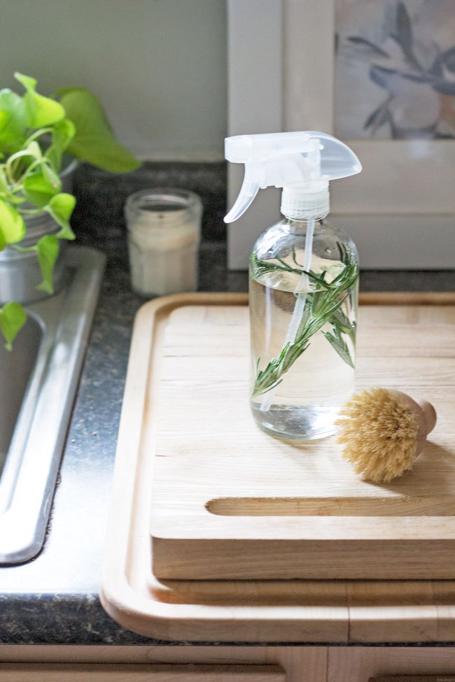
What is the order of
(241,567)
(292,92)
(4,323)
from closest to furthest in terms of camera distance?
(241,567) < (4,323) < (292,92)

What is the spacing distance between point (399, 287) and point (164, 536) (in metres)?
0.55

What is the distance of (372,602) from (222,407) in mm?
226

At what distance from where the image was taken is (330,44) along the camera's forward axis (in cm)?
92

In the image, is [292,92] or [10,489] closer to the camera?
[10,489]

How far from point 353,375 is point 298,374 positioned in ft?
0.20

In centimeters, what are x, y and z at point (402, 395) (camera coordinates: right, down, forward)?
(14, 4, 64)

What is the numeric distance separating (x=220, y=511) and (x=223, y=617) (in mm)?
86

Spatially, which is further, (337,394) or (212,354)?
(212,354)

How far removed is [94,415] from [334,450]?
0.24m

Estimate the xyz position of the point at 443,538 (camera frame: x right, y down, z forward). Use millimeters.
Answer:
(152, 140, 550)

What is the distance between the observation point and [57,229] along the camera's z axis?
0.91 meters

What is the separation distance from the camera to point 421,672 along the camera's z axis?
0.56 metres

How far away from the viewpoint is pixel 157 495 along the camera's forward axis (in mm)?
593

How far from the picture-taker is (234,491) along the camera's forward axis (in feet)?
1.96

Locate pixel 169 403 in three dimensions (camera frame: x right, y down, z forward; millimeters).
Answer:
(-52, 57, 704)

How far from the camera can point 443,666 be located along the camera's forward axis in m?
0.56

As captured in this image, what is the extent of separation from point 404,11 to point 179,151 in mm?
343

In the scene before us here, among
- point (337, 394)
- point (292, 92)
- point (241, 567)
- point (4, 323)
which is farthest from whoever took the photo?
point (292, 92)

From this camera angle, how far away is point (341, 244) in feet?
2.07

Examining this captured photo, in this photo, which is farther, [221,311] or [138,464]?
[221,311]

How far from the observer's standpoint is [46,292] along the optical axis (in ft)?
3.09

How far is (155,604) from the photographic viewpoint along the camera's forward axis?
54 cm
